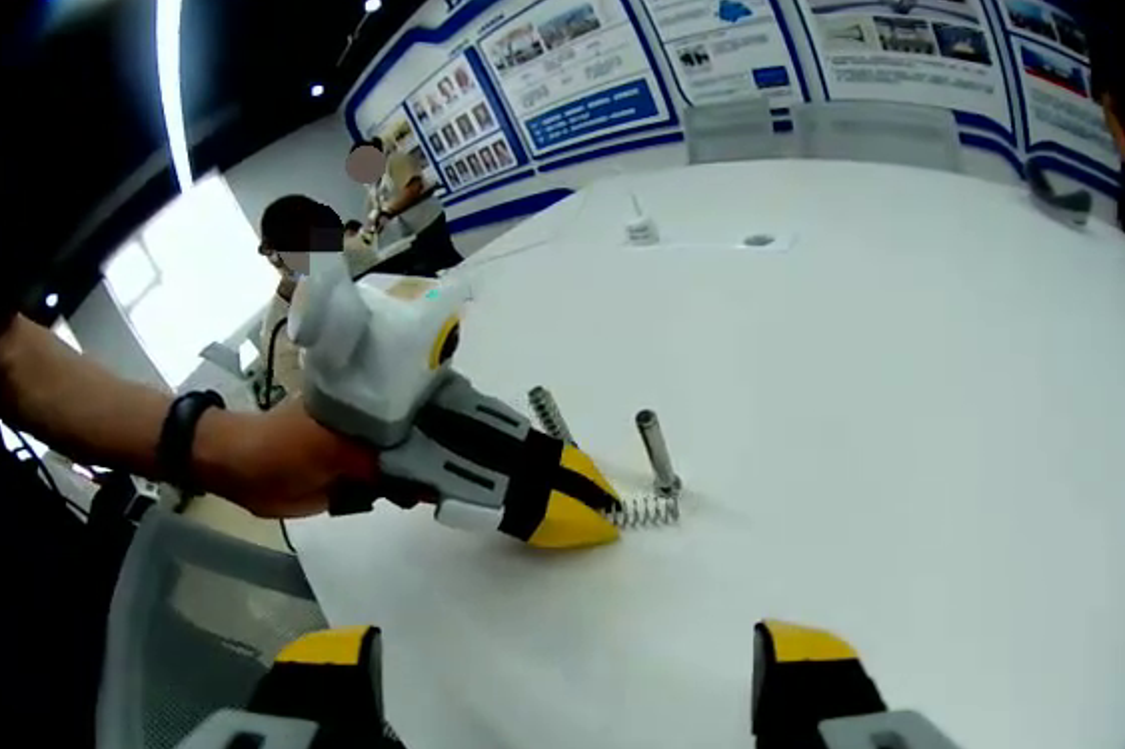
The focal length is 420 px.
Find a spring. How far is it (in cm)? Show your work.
Location: (648, 508)
Opposite edges: (608, 512), (678, 512)
Span in the image = 678 − 608 = 70 px
True span ≈ 4.1 cm
Depth = focal length × true span ÷ span in the image = 420 × 4.1 ÷ 70 = 24.6 cm
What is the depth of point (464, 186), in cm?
309.9
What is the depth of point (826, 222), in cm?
43.7
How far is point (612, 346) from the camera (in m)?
0.387
